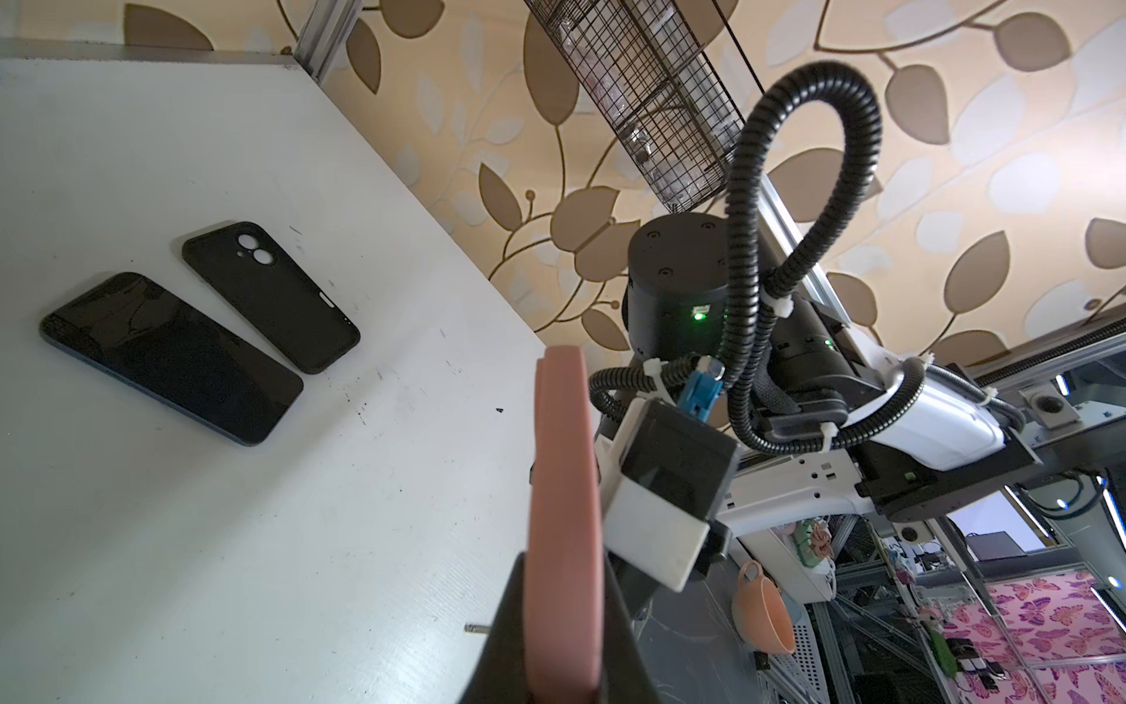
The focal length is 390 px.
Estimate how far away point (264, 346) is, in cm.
36.1
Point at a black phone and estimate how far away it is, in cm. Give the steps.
Pixel: (126, 326)
Edges: (151, 395), (195, 310)
Size in pixels = √((195 - 151)² + (395 - 310)²) = 96 px
Actual size ≈ 7.2 cm
Depth = focal length · actual size / size in pixels = 390 · 7.2 / 96 = 29.2 cm
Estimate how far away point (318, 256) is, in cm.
44.8
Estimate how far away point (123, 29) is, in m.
0.400
